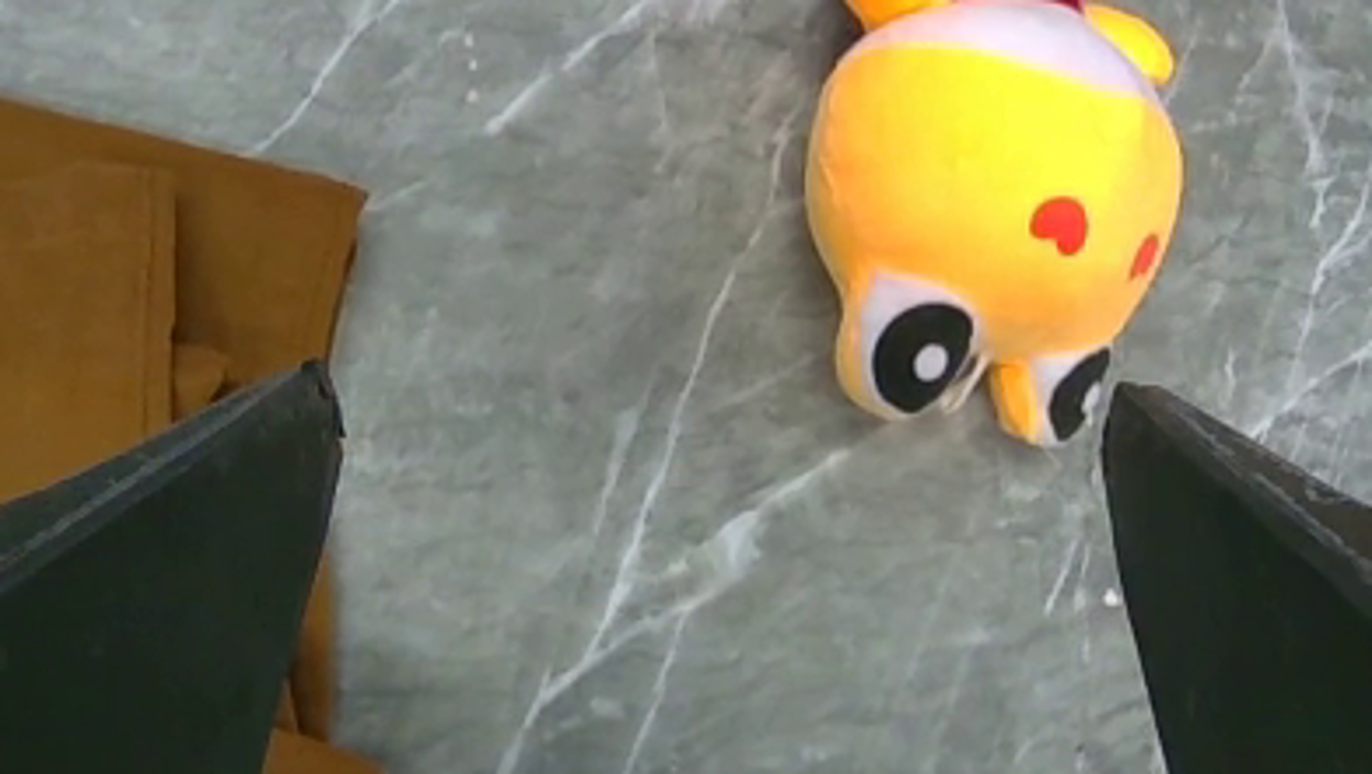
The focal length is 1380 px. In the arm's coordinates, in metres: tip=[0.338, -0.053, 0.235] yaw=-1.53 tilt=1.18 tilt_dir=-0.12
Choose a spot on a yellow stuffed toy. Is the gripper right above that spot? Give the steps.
Yellow stuffed toy: pixel (992, 148)
Going straight down, the gripper lands at: (425, 526)
Error right in the picture ≈ 0.114 m
Error up in the picture ≈ 0.088 m
Picture right, in the arm's axes = (cos(yaw), sin(yaw)) = (cos(-1.53), sin(-1.53)) = (0.041, -0.999)
Picture up, in the arm's axes = (-sin(yaw), cos(yaw)) = (0.999, 0.041)
Move = error right × picture right + error up × picture up = 0.114 × (0.041, -0.999) + 0.088 × (0.999, 0.041) = (0.093, -0.110) m
New position = tip + move = (0.338, -0.053) + (0.093, -0.110) = (0.431, -0.163) m
Length of the move = √(0.093² + (-0.110)²) = 0.144 m
Lined up (within 0.02 m)? 0.144 ≥ 0.02, so no
